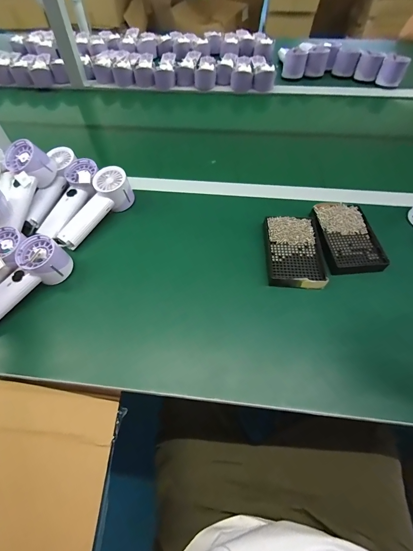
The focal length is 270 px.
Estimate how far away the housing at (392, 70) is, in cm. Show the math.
Opposite edges: (399, 55), (384, 87)
Real span ≈ 10.4 cm
Span in pixels = √((399 − 384)² + (87 − 55)²) = 35 px
Distance = focal length × real span ÷ span in pixels = 270 × 10.4 ÷ 35 = 80.2 cm
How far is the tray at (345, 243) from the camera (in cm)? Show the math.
Opposite edges: (338, 203), (359, 273)
Real span ≈ 13.0 cm
Span in pixels = √((359 − 338)² + (273 − 203)²) = 73 px
Distance = focal length × real span ÷ span in pixels = 270 × 13.0 ÷ 73 = 48.1 cm
